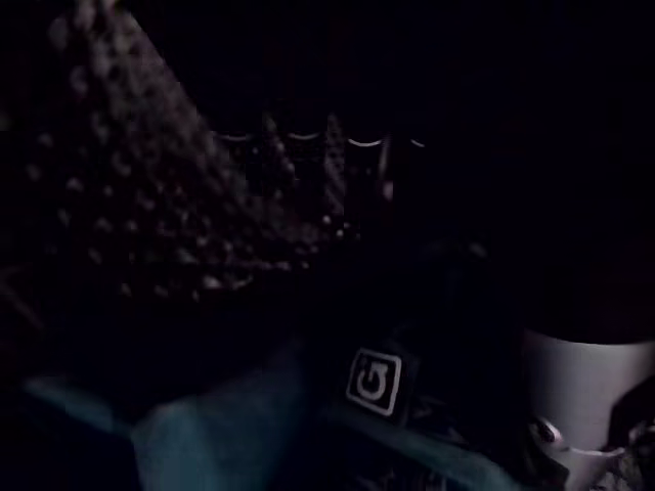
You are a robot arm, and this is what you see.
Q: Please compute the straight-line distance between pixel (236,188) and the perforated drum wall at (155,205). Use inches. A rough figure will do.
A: 1 inch
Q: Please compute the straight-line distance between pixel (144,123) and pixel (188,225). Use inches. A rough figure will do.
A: 1 inch
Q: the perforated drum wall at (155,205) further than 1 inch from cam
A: yes
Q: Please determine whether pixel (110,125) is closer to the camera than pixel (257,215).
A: yes
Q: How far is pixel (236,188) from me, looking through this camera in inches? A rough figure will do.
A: 3 inches
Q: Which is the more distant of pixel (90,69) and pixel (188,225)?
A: pixel (188,225)
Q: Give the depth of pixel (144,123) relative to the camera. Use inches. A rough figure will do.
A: 2 inches
